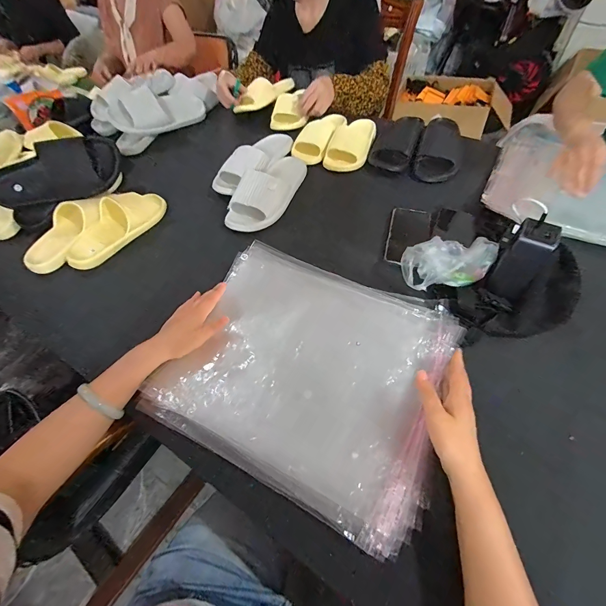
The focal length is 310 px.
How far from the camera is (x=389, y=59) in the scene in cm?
128.7

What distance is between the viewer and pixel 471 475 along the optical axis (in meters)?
0.316

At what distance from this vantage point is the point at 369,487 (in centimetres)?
35.4

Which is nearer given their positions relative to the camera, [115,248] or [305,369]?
[305,369]

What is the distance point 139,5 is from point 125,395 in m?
1.662

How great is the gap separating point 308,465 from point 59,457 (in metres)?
0.297

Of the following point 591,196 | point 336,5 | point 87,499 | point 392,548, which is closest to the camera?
point 392,548

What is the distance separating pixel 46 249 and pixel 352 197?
2.307 feet

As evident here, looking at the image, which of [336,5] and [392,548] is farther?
[336,5]

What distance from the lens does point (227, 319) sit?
1.643ft

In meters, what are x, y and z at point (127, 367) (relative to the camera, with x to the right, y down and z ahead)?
(-0.253, 0.093, 0.440)

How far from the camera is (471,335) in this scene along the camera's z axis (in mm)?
478

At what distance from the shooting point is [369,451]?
0.378 metres

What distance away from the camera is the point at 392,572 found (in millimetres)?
477

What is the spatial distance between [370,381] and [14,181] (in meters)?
0.813

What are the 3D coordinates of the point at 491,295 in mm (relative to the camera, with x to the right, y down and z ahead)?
(300, -13, 485)

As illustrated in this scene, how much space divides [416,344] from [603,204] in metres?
0.758

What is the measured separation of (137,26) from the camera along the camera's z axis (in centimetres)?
128.8

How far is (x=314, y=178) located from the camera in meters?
0.806

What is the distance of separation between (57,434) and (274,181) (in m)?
0.558

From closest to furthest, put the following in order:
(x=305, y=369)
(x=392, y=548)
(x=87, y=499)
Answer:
1. (x=392, y=548)
2. (x=305, y=369)
3. (x=87, y=499)

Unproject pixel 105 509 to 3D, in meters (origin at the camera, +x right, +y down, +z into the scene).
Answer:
(-0.495, 0.516, 0.766)
